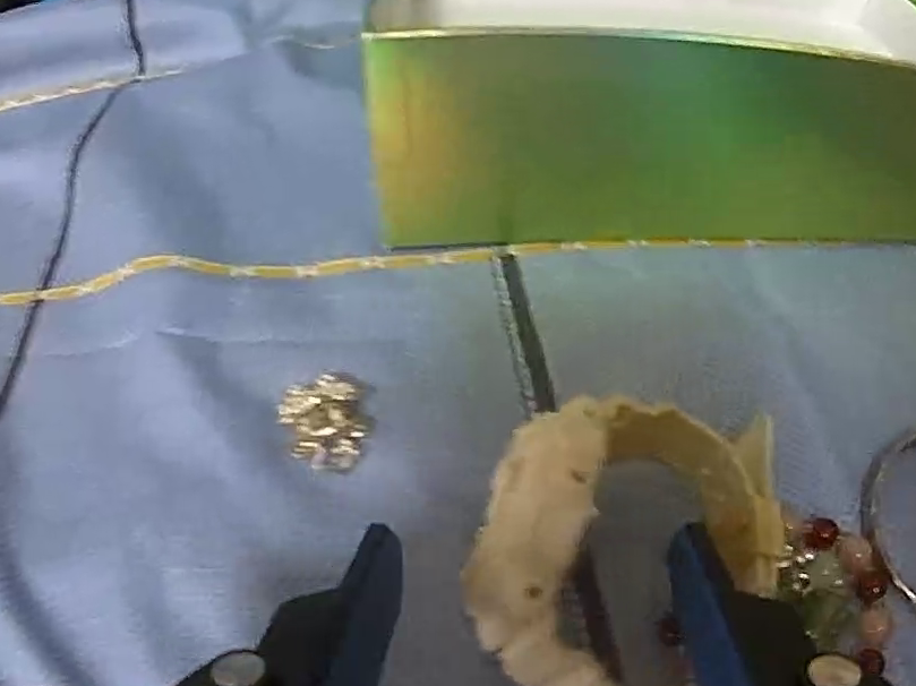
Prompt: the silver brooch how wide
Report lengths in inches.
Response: 1.0 in

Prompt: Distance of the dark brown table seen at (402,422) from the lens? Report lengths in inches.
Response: No dark brown table visible

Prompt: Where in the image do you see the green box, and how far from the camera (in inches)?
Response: (715,143), 7.5 in

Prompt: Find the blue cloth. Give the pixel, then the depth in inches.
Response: (80,437), 6.4 in

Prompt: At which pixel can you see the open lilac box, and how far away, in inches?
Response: No open lilac box in this image

